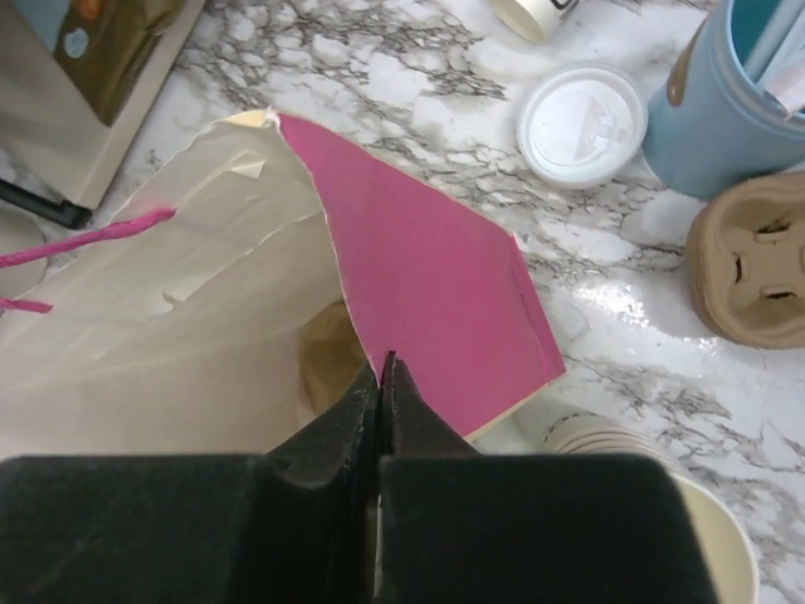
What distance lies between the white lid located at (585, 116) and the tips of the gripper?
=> Measured at the fingertips, my distance to the white lid located at (585, 116) is 31.4 centimetres.
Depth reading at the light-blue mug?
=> The distance from the camera to the light-blue mug comes out to 28.5 centimetres.
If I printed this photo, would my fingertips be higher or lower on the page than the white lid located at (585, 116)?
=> In the photo, the fingertips appear lower than the white lid located at (585, 116).
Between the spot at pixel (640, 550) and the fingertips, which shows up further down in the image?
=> The spot at pixel (640, 550) is further down in the image.
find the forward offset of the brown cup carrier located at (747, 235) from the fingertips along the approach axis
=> Measured along the approach axis, the fingertips are short of the brown cup carrier located at (747, 235) by 16.8 centimetres.
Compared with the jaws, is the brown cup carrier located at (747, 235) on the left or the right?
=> To bring the tool in line with the brown cup carrier located at (747, 235), nudge it right.
